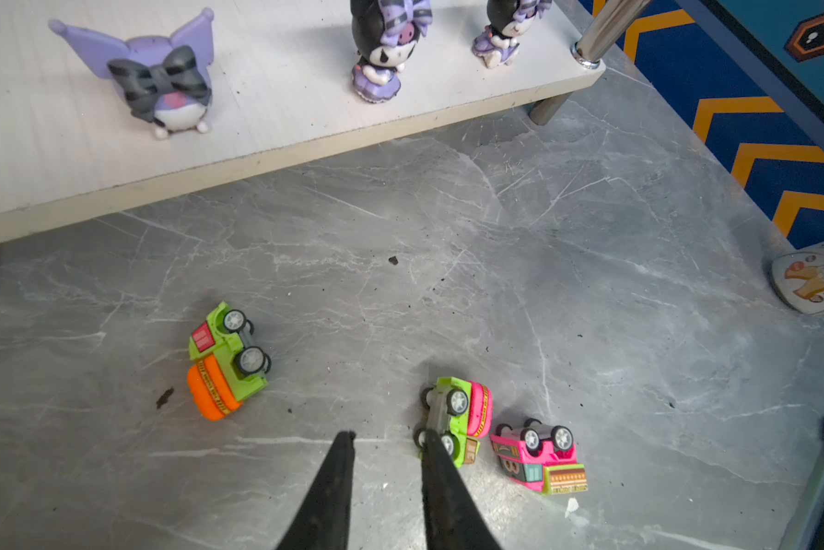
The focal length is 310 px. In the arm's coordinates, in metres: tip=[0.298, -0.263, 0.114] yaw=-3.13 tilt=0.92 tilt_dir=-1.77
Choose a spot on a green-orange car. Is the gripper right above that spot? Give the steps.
Green-orange car: at (227, 359)
Where the gripper would land: (339, 437)
Gap right in the image ≈ -0.064 m
Gap up in the image ≈ 0.036 m
Image right, in the arm's axes = (cos(yaw), sin(yaw)) = (cos(-3.13), sin(-3.13)) = (-1.000, -0.012)
Image up, in the arm's axes = (-sin(yaw), cos(yaw)) = (0.012, -1.000)
Move = gap right × image right + gap up × image up = -0.064 × (-1.000, -0.012) + 0.036 × (0.012, -1.000) = (0.064, -0.035) m
Target = tip + move = (0.298, -0.263) + (0.064, -0.035) = (0.362, -0.298) m
Length of the move = √(0.064² + (-0.035)²) = 0.073 m
Lined up (within 0.02 m)? 0.073 ≥ 0.02, so no
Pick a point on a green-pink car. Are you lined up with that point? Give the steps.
Green-pink car: at (458, 417)
Where the gripper would land: (339, 437)
Gap right in the image ≈ 0.063 m
Gap up in the image ≈ 0.009 m
Image right, in the arm's axes = (cos(yaw), sin(yaw)) = (cos(-3.13), sin(-3.13)) = (-1.000, -0.012)
Image up, in the arm's axes = (-sin(yaw), cos(yaw)) = (0.012, -1.000)
Move = gap right × image right + gap up × image up = 0.063 × (-1.000, -0.012) + 0.009 × (0.012, -1.000) = (-0.063, -0.010) m
Target = tip + move = (0.298, -0.263) + (-0.063, -0.010) = (0.235, -0.273) m
Length of the move = √((-0.063)² + (-0.010)²) = 0.064 m
Lined up (within 0.02 m)? 0.064 ≥ 0.02, so no
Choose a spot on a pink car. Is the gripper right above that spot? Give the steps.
Pink car: at (535, 455)
Where the gripper would land: (339, 437)
Gap right in the image ≈ 0.111 m
Gap up in the image ≈ -0.010 m
Image right, in the arm's axes = (cos(yaw), sin(yaw)) = (cos(-3.13), sin(-3.13)) = (-1.000, -0.012)
Image up, in the arm's axes = (-sin(yaw), cos(yaw)) = (0.012, -1.000)
Move = gap right × image right + gap up × image up = 0.111 × (-1.000, -0.012) + (-0.010) × (0.012, -1.000) = (-0.111, 0.009) m
Target = tip + move = (0.298, -0.263) + (-0.111, 0.009) = (0.187, -0.254) m
Length of the move = √((-0.111)² + 0.009²) = 0.111 m
Lined up (within 0.02 m)? 0.111 ≥ 0.02, so no
